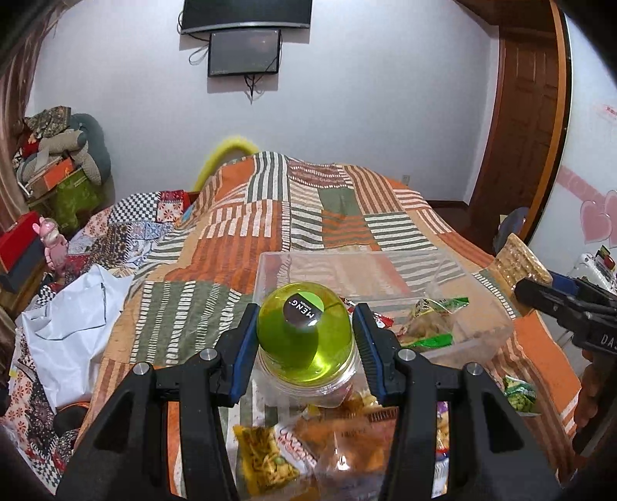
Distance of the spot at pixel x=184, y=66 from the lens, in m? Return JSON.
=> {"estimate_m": 0.899}
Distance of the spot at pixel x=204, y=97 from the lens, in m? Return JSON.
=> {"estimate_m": 1.057}
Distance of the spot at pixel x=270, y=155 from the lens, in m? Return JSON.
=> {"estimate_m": 0.678}
